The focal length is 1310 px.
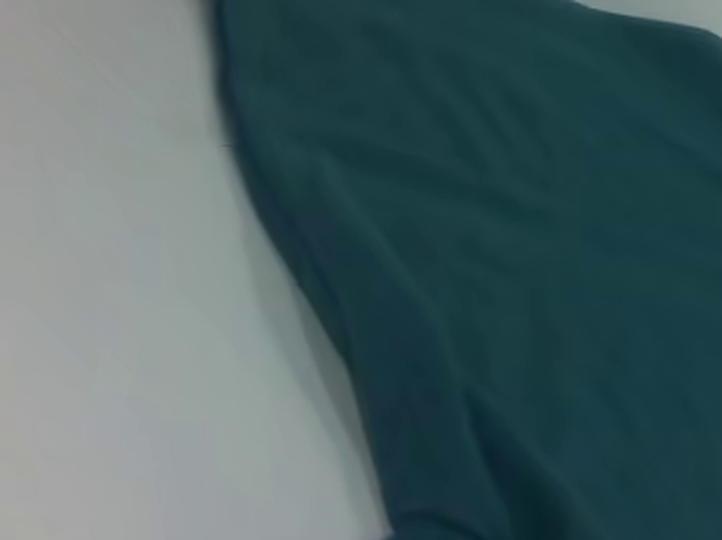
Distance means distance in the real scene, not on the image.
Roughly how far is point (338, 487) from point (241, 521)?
3.0cm

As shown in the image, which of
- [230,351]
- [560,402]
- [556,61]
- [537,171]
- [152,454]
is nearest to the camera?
[152,454]

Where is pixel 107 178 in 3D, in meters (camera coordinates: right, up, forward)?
(-0.067, 0.024, 0.351)

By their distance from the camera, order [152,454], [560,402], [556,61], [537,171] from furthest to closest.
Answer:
1. [556,61]
2. [537,171]
3. [560,402]
4. [152,454]

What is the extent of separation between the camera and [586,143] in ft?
1.751

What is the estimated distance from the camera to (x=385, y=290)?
0.358 m

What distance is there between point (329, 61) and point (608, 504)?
0.213m

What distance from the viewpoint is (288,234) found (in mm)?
369

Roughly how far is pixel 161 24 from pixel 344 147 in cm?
7.7

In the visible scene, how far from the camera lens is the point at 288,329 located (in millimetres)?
333

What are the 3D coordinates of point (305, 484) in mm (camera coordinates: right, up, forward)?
(-12, -47, 289)

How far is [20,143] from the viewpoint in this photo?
0.346 metres

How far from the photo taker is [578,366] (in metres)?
0.381

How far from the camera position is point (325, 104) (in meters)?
0.446

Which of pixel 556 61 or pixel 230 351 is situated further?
pixel 556 61

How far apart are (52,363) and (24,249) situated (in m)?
0.039

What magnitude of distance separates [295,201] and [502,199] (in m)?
0.096

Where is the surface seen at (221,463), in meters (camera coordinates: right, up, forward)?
(-0.029, -0.041, 0.281)

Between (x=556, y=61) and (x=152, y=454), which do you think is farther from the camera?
(x=556, y=61)

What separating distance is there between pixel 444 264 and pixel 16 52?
0.138 m

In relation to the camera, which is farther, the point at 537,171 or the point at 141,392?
the point at 537,171

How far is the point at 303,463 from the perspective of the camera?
0.294m

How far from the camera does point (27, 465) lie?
0.843 feet
